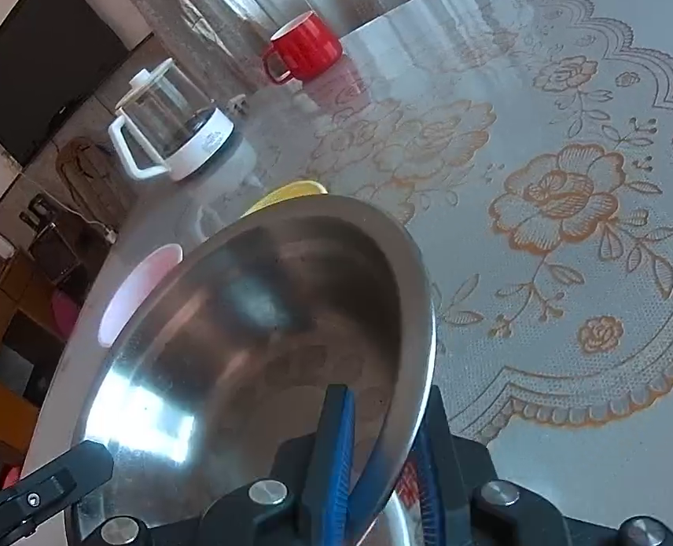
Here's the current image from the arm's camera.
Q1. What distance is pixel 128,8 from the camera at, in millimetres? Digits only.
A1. 1687

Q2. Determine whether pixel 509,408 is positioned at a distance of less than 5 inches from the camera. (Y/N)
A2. N

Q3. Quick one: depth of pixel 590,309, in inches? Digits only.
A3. 8.3

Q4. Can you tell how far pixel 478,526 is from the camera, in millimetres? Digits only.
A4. 72

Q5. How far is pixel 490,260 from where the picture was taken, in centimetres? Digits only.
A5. 26.9

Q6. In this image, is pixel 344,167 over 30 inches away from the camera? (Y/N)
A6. N

